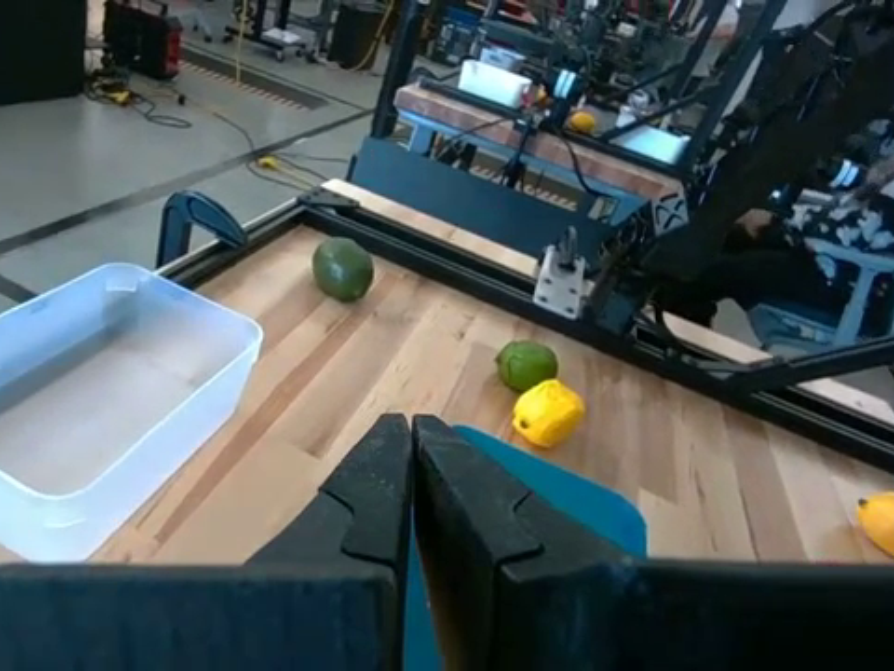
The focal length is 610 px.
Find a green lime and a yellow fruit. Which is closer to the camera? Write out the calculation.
Green lime: at (528, 362), depth: about 52.7 cm
Yellow fruit: at (548, 410), depth: about 46.4 cm
Compare the depths: 46.4 < 52.7
Closer to the camera: yellow fruit
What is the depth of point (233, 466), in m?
0.387
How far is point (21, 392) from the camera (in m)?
0.379
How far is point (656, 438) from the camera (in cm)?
53.7
